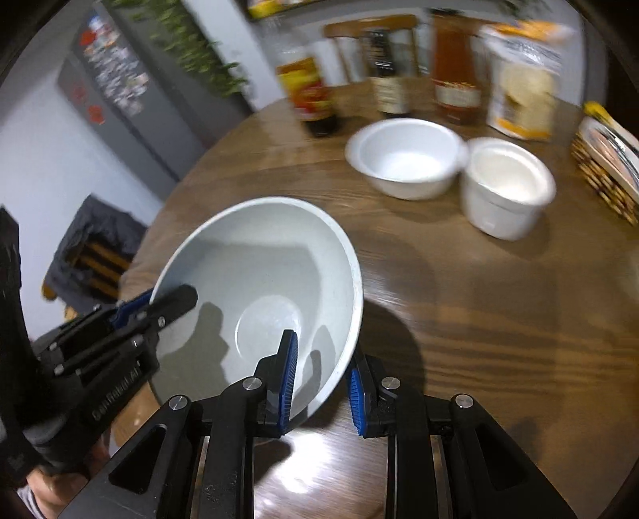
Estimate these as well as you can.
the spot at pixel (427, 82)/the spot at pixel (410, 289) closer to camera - the spot at pixel (410, 289)
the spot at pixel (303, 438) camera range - 17 centimetres
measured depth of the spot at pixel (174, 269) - 16 centimetres
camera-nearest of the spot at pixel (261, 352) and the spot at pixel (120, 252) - the spot at pixel (261, 352)
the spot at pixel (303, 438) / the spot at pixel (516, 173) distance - 31 centimetres
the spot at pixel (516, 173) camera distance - 17 centimetres
